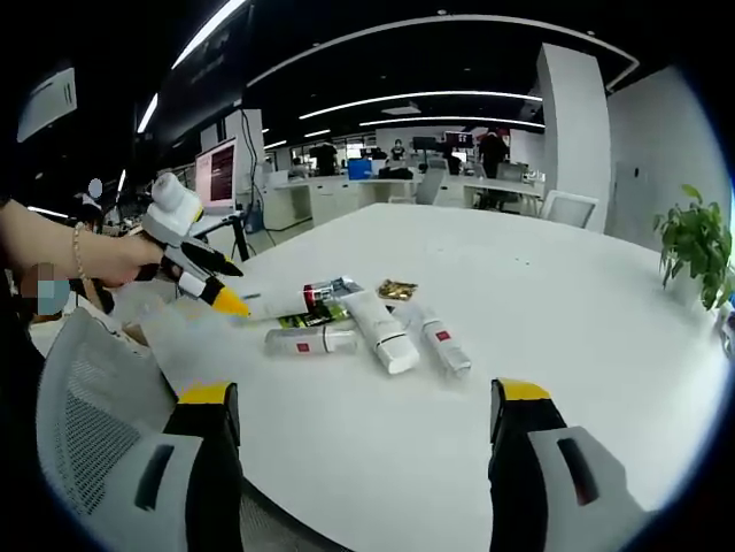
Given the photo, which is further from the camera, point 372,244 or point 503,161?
point 503,161

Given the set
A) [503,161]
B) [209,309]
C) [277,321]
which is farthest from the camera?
[503,161]

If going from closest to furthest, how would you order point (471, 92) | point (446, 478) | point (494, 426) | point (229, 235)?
point (494, 426)
point (446, 478)
point (229, 235)
point (471, 92)

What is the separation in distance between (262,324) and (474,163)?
168.74 inches

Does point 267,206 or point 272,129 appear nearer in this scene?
point 267,206

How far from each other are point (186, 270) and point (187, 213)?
6.9 centimetres

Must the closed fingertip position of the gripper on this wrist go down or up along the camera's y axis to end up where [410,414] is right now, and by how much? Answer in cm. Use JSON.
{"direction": "down", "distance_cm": 8.5}

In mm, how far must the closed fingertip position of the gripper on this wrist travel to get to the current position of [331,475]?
131

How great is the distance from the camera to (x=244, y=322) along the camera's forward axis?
1.263ft

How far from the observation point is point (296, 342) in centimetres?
29.9

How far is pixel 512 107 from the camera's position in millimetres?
3984

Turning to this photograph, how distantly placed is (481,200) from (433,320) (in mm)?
3565

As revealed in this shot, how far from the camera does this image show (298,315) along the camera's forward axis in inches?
15.29

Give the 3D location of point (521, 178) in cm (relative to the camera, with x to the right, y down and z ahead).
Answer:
(246.3, -152.6, 297.3)

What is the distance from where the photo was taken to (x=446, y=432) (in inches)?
7.48

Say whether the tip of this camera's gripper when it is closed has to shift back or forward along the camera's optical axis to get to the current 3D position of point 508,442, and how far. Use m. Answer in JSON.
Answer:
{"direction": "back", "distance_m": 0.071}

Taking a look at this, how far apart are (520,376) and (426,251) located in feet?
1.358

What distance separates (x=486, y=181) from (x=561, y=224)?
206.6 cm

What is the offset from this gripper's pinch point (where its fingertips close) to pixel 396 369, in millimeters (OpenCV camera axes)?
(26, 49, 131)

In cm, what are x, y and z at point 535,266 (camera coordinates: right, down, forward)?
(41.0, -2.6, 47.4)

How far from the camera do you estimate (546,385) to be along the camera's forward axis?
0.207 m

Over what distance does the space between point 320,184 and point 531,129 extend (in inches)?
224.22

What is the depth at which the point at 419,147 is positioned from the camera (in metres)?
4.962

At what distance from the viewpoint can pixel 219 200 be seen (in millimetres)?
671

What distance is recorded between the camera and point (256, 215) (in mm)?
3755

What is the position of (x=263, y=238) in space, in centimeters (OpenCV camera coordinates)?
(-154.0, -59.0, 349.5)

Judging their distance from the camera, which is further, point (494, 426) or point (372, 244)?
point (372, 244)
